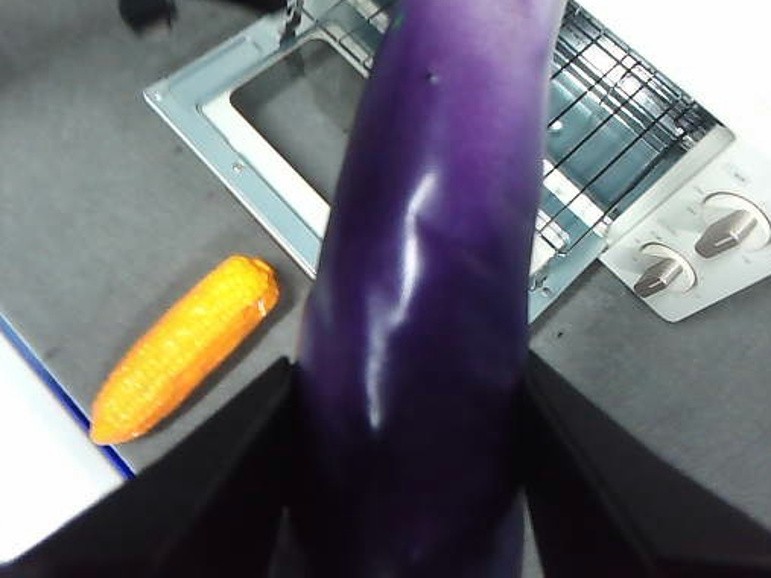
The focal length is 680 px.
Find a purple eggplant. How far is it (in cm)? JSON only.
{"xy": [450, 184], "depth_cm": 9.9}
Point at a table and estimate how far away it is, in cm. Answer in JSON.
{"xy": [57, 152], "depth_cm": 48.3}
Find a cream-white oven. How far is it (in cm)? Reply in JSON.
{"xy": [755, 0], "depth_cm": 34.6}
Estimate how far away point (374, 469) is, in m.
0.091
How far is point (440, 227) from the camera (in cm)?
9.7
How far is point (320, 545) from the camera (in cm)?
9.5
